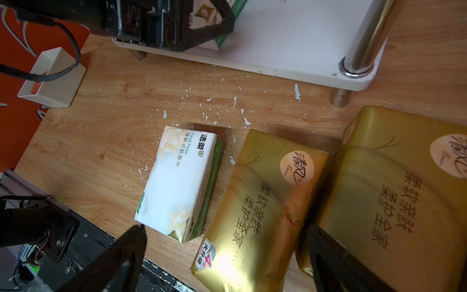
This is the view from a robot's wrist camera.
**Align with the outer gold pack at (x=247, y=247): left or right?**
right

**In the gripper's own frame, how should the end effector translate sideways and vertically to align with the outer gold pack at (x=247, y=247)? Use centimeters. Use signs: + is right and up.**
[1.6, -5.5]

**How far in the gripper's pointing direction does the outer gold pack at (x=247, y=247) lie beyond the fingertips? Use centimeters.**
2.8

